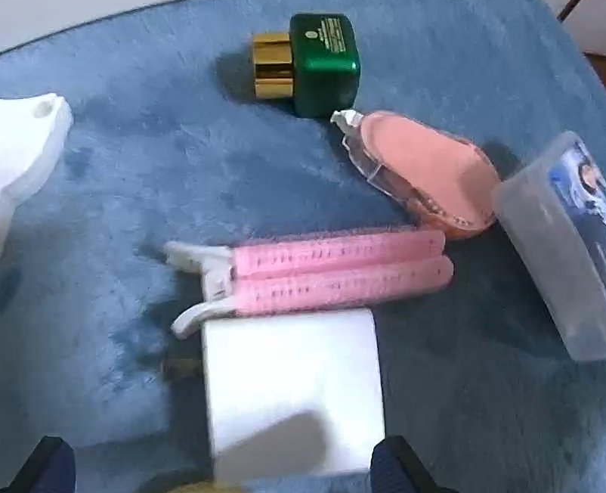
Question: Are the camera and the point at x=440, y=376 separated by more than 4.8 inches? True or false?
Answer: True.

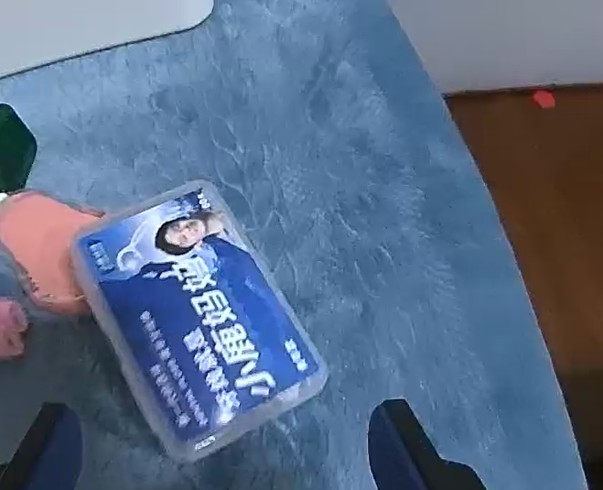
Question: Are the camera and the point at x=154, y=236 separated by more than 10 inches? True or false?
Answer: False.

